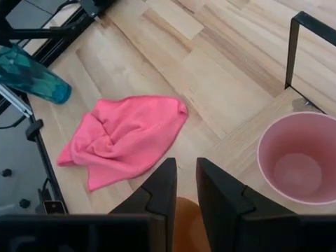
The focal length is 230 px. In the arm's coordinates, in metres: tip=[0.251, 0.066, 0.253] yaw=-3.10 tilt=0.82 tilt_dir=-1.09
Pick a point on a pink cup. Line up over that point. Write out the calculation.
Pink cup: pixel (311, 167)
Where the gripper would land: (250, 199)
Error right in the image: about 0.081 m
Error up in the image: about 0.034 m
Image right, in the arm's axes = (cos(yaw), sin(yaw)) = (cos(-3.10), sin(-3.10)) = (-0.999, -0.042)
Image up, in the arm's axes = (-sin(yaw), cos(yaw)) = (0.042, -0.999)
Move = error right * image right + error up * image up = 0.081 * (-0.999, -0.042) + 0.034 * (0.042, -0.999) = (-0.079, -0.037) m
Goal = tip + move = (0.251, 0.066) + (-0.079, -0.037) = (0.172, 0.029) m
Distance to move = sqrt((-0.079)^2 + (-0.037)^2) = 0.087 m
Lined up before moving (within 0.02 m)? 0.087 >= 0.02, so no
